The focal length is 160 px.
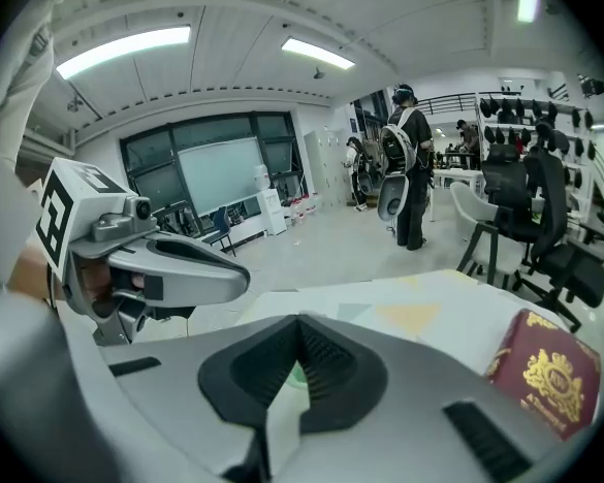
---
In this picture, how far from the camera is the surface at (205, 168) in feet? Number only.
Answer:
8.2
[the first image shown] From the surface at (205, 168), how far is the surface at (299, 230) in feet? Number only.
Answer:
7.1
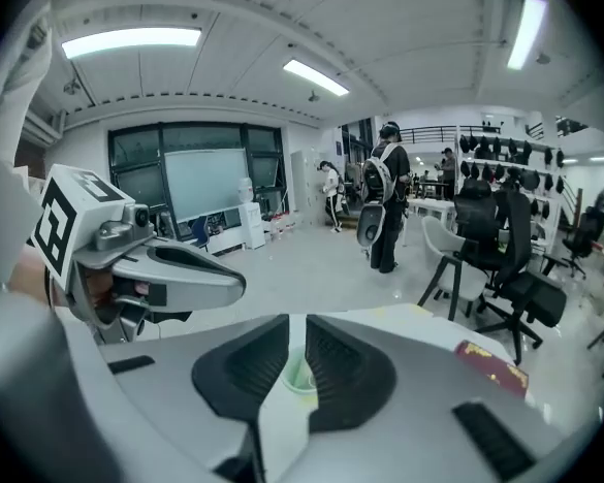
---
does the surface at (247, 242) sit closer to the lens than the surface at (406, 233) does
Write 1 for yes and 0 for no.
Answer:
0
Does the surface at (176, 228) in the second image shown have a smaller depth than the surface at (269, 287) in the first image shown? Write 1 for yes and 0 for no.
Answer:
0
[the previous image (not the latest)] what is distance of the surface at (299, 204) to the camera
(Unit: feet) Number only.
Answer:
10.5
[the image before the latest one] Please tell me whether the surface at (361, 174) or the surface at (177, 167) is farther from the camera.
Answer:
surface at (361, 174)
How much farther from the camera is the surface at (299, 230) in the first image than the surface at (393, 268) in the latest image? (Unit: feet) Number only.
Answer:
3.7
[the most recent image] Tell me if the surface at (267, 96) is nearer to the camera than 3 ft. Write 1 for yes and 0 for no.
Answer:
0
